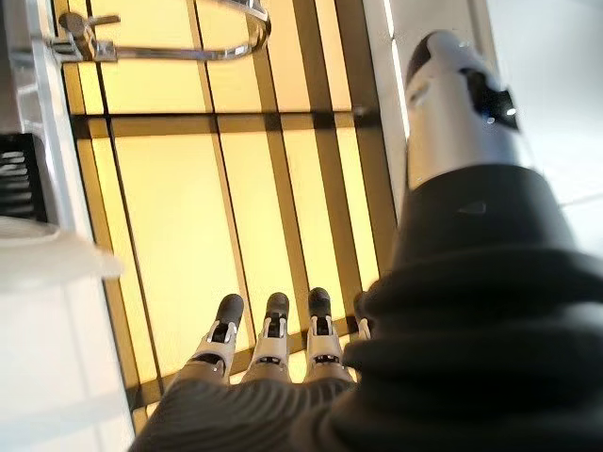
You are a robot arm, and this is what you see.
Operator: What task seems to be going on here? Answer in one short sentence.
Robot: The robot hand seems to be reaching out with its fingers extended, but the exact task isn't clear.
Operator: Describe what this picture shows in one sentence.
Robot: A robotic hand with black and silver fingers is held in front of a bright yellow surface crossed by dark lines, with white surfaces on either side and a curved metal bar near the top.
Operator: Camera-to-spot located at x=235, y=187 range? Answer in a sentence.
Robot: In camera coordinates, the spot located at x=235, y=187 has a depth of 0.695 m.
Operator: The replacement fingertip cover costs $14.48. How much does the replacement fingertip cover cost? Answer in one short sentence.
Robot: The replacement fingertip cover costs $14.48.
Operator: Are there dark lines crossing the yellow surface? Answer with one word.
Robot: Yes
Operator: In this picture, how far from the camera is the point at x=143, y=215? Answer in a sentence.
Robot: The photo places the point at x=143, y=215 at a depth of 0.612 m.
